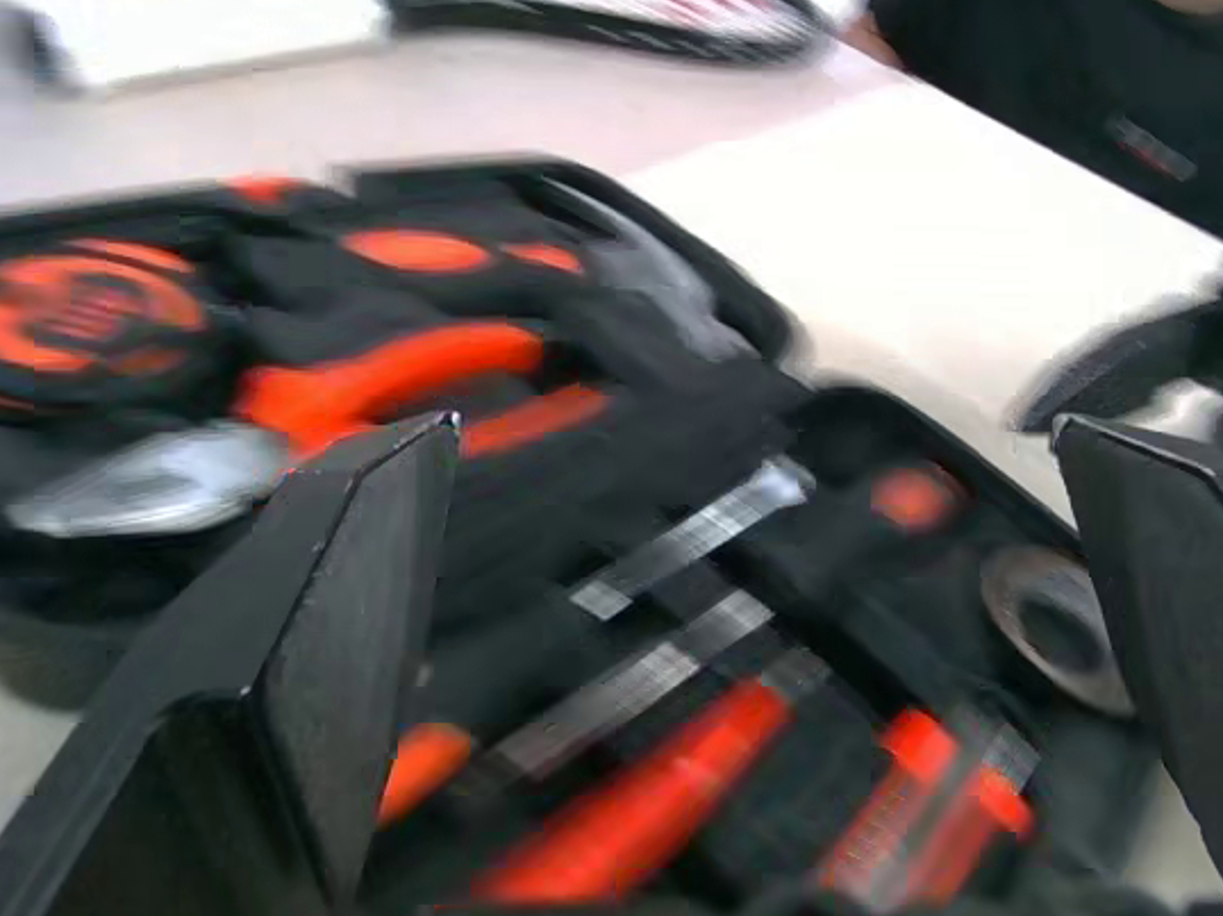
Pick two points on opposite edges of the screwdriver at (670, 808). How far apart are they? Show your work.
True span ≈ 1.7 cm
Edges: (637, 763), (689, 835)
Apparent span = √((689 − 637)² + (835 − 763)²) = 89 px
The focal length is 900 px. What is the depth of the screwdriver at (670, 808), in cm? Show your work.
Distance from the camera = focal length × true span ÷ apparent span = 900 × 1.7 ÷ 89 = 17.2 cm
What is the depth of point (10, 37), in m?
0.35
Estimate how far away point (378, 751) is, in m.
0.08
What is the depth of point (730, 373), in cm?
28.1
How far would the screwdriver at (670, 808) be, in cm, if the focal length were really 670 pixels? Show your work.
Distance from the camera = focal length × true span ÷ apparent span = 670 × 1.7 ÷ 89 = 12.8 cm
